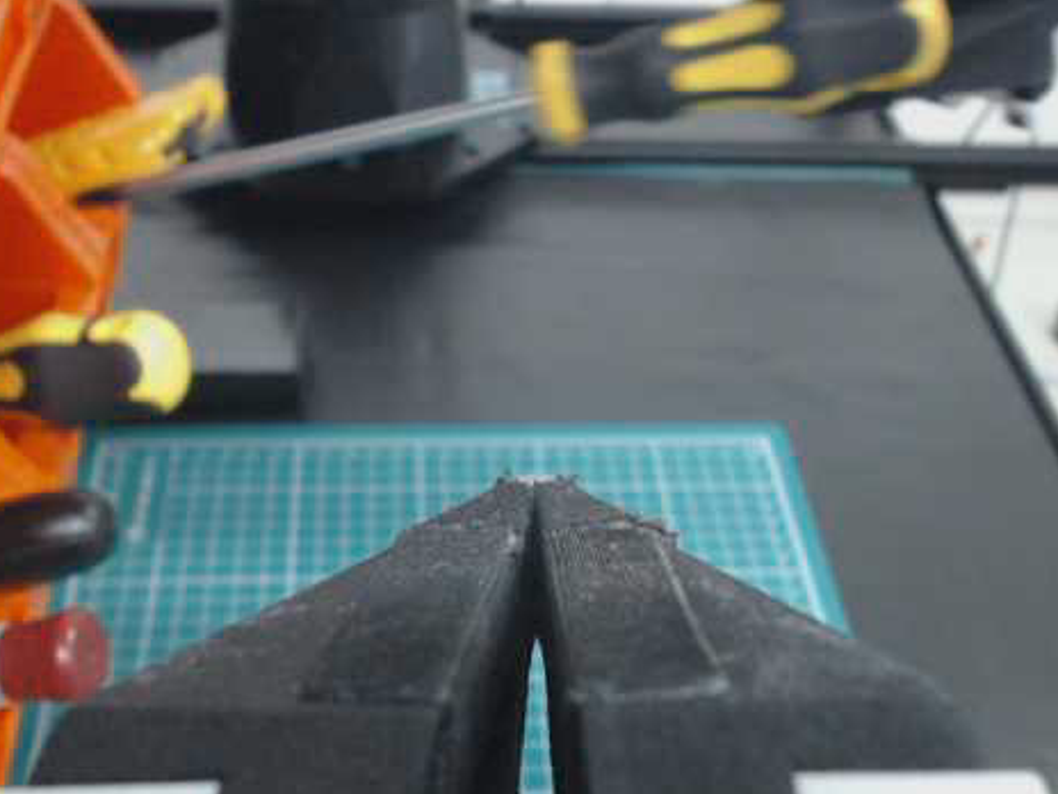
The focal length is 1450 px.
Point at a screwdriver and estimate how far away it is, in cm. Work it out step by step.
Pixel: (74, 370)
Opposite edges: (56, 313), (59, 422)
Apparent size = sqrt((59 - 56)**2 + (422 - 313)**2) = 109 px
Physical size ~ 2.7 cm
Distance = focal length * physical size / apparent size = 1450 * 2.7 / 109 = 35.9 cm
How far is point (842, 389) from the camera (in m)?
0.645
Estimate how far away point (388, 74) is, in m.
0.702
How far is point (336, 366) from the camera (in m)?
0.626
